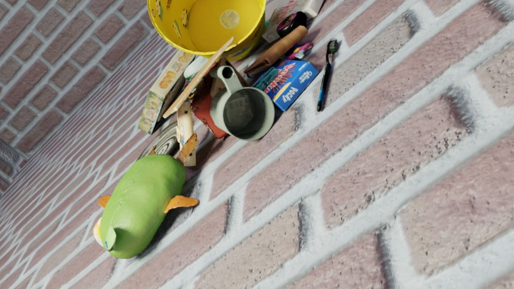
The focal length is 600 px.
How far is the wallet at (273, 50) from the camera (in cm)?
110.1
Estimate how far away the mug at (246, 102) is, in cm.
96.4
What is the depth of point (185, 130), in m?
1.089
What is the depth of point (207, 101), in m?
1.070
